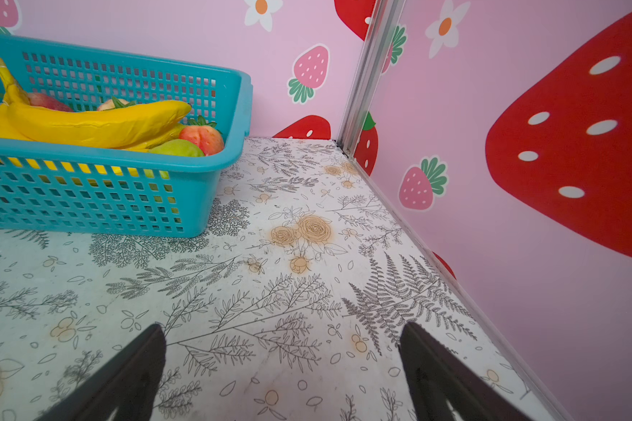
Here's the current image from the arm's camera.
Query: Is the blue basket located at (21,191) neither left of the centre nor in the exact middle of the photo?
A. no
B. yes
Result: A
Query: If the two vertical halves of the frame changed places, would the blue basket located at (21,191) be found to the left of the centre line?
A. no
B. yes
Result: A
